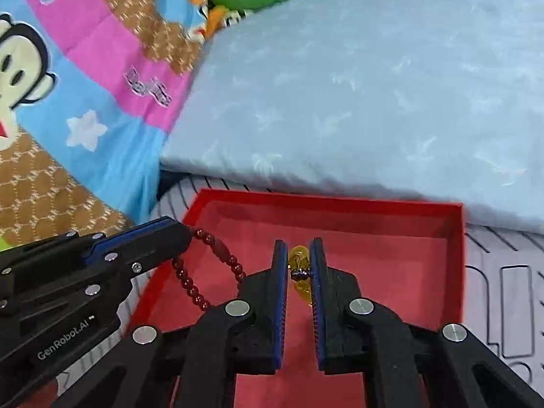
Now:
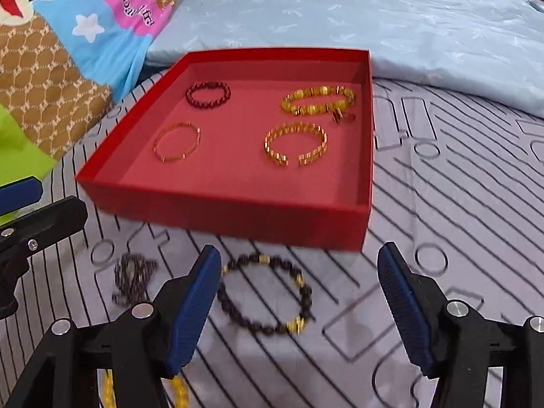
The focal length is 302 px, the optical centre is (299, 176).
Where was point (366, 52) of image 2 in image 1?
[458, 206]
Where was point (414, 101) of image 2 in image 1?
[516, 272]
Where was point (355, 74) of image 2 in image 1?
[439, 227]
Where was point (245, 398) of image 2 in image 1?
out of view
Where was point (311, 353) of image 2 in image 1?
out of view
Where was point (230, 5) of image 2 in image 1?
[262, 63]
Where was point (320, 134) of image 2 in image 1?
hidden
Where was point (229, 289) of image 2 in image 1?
out of view
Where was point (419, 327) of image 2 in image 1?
on the gripper
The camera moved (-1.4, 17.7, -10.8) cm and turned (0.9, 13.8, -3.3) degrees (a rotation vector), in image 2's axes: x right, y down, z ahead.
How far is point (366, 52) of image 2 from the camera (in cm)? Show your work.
Same point in image 1: (458, 206)
Lens distortion: too large to triangulate
Estimated depth ≈ 32.8 cm
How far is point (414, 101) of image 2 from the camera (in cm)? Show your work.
Same point in image 1: (516, 272)
Lens distortion: too large to triangulate
Estimated depth ≈ 32.8 cm
